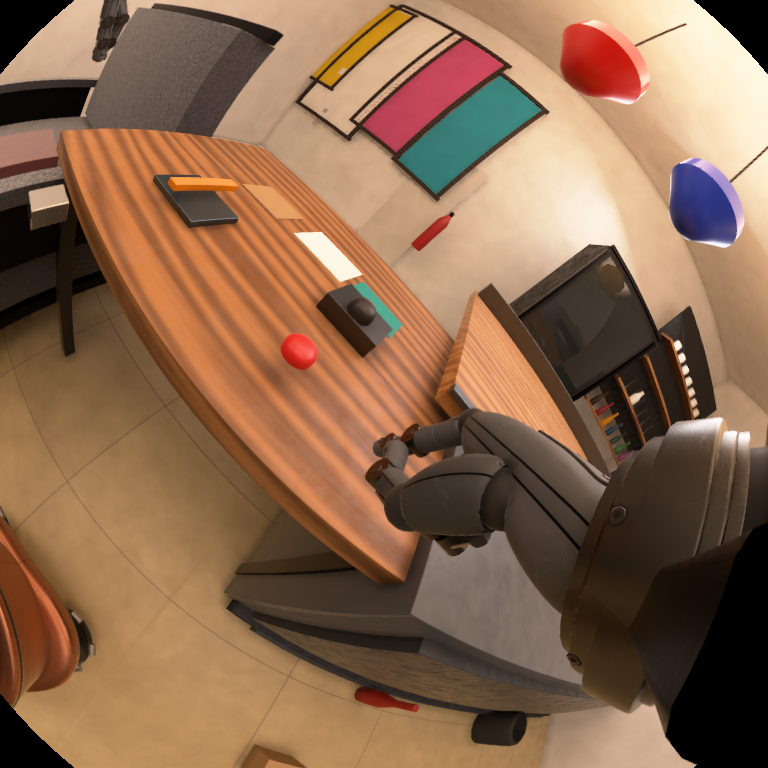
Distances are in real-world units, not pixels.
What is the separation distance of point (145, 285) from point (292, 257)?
1.078ft

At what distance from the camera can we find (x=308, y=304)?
0.51 m

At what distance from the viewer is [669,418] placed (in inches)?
91.14

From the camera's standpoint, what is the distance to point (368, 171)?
106.99 inches

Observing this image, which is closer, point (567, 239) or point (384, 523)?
point (384, 523)

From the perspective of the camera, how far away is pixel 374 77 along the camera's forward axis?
6.701 feet

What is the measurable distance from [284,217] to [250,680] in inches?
55.83

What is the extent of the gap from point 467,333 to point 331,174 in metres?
3.16

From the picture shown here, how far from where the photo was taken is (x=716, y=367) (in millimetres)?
2114

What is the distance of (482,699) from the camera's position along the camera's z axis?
545mm

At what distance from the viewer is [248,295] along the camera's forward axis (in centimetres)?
41.2

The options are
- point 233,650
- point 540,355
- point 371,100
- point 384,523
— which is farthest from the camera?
point 371,100

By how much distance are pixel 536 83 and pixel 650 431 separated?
13.382ft

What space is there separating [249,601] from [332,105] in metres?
4.19

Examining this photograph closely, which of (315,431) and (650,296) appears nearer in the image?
(315,431)

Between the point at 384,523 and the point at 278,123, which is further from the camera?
the point at 278,123

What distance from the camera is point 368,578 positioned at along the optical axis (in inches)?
15.12

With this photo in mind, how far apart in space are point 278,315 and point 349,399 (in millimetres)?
174

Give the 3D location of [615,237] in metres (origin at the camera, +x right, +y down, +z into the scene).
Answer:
(2.411, -1.526, 2.166)

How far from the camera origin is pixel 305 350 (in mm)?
351

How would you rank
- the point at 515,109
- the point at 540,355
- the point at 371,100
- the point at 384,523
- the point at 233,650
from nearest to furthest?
the point at 384,523 < the point at 233,650 < the point at 540,355 < the point at 515,109 < the point at 371,100

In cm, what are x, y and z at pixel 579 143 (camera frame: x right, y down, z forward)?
(198.6, -244.4, 183.8)

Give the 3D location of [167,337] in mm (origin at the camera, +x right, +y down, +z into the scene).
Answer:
(-252, -54, 279)
